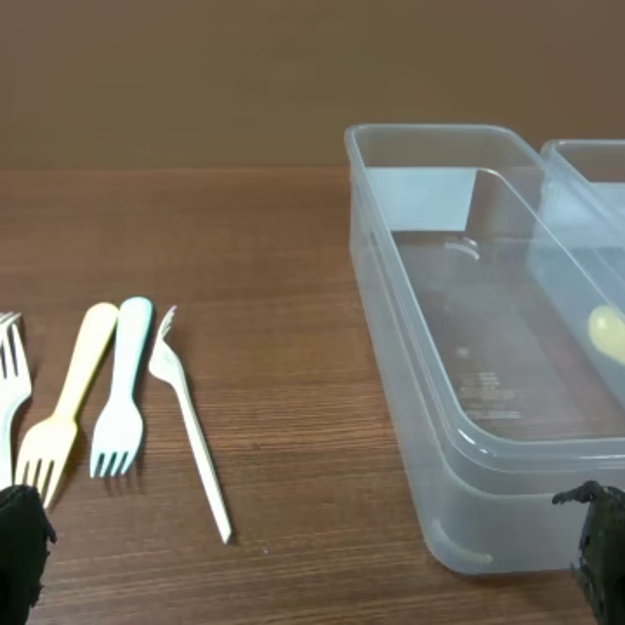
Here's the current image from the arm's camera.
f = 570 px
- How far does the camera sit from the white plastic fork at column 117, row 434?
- 0.299 meters
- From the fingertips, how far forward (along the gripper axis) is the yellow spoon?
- 0.221 meters
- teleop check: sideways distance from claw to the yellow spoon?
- 0.176 meters to the right
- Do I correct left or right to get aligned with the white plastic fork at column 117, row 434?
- left
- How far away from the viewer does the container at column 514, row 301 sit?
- 0.419 meters
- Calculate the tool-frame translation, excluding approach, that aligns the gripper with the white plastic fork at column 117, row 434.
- 0.106 meters to the left / 0.117 meters down
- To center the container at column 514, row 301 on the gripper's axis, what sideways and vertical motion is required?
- 0.147 meters to the right / 0.104 meters down
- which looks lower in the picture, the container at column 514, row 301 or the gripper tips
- the gripper tips
